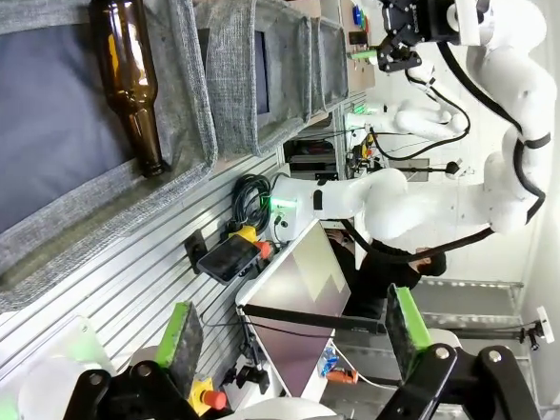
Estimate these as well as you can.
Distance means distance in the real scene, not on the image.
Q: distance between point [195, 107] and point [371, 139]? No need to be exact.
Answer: 1.99 meters
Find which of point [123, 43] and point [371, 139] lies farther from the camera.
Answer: point [371, 139]
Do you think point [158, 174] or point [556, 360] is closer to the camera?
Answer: point [158, 174]
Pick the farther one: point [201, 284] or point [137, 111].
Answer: point [201, 284]
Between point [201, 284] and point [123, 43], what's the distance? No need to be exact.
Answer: 0.56 meters
